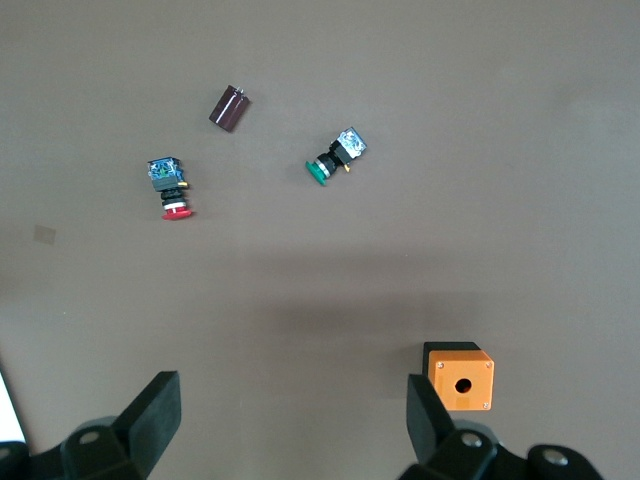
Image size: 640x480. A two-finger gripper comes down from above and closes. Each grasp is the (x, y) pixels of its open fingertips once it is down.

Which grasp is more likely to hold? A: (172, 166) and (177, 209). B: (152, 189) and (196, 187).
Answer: B

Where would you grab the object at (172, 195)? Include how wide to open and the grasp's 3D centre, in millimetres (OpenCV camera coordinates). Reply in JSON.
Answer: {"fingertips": [[154, 193], [195, 183]], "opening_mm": 58, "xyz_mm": [-200, -72, 523]}

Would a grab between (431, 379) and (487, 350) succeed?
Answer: Yes

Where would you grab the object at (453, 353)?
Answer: [[435, 388], [488, 351]]

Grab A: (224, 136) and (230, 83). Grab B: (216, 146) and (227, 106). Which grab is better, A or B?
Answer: A

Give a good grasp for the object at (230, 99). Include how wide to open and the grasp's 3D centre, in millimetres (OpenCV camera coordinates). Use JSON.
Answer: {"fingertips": [[214, 97], [248, 120]], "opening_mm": 51, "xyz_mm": [-120, -175, 508]}

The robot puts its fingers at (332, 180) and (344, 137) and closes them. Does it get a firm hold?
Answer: No

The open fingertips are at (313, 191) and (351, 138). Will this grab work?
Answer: No

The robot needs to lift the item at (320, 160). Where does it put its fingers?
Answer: [[323, 140], [352, 177]]

